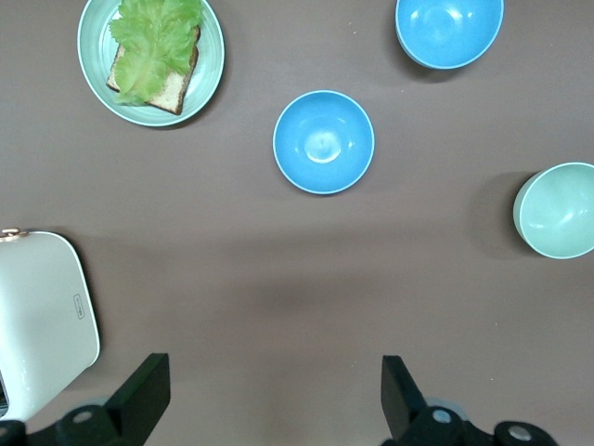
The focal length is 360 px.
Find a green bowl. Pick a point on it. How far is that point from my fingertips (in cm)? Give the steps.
Where the fingertips would meet: at (277, 363), depth: about 16.4 cm
Green bowl: at (557, 211), depth: about 52.7 cm
Forward = object depth - fingertip depth = 52.7 - 16.4 = 36.3 cm
Right of the fingertips: about 39.1 cm
Down from the fingertips: about -8.5 cm
Total distance = sqrt(forward^2 + right^2 + down^2) = sqrt(36.3^2 + 39.1^2 + (-8.5)^2) = 54.0 cm
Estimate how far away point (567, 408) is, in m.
0.593
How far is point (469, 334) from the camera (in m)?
0.572
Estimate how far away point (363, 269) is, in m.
0.555
